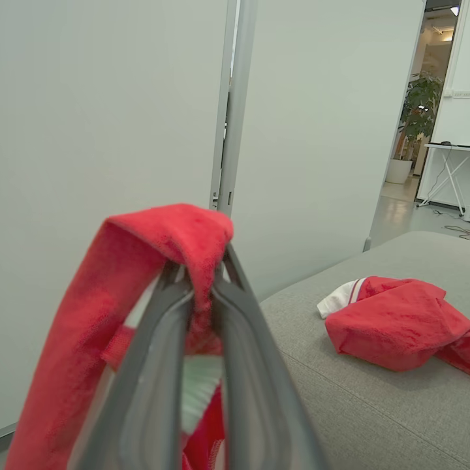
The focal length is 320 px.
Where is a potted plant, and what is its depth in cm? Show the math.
Position in the image: (417, 121)
Opposite edges: (402, 183), (428, 73)
Size in pixels = √((428 − 402)² + (183 − 73)²) = 113 px
Actual size ≈ 135.0 cm
Distance = focal length × actual size / size in pixels = 320 × 135.0 / 113 = 382.3 cm
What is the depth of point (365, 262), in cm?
79.2
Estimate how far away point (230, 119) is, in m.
0.739
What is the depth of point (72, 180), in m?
0.537
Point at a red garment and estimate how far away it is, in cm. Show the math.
Position in the image: (399, 327)
Opposite edges: (404, 370), (413, 279)
Size in pixels = √((413 − 404)² + (370 − 279)²) = 91 px
Actual size ≈ 12.4 cm
Distance = focal length × actual size / size in pixels = 320 × 12.4 / 91 = 43.6 cm
